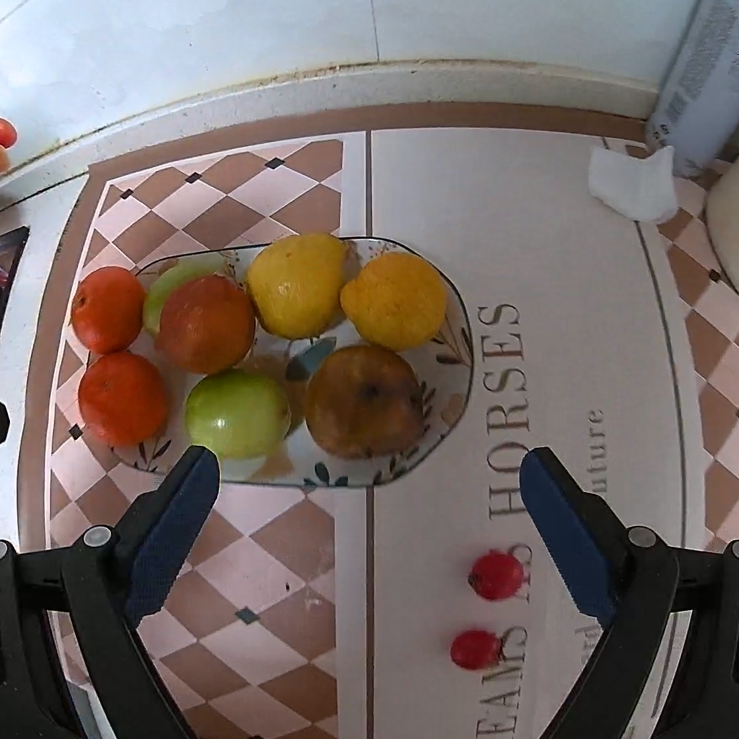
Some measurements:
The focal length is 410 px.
more remote of the fruit plate at column 442, row 362 and the brown pear at column 364, row 395: The fruit plate
grip width for the brown pear at column 364, row 395: 5.8cm
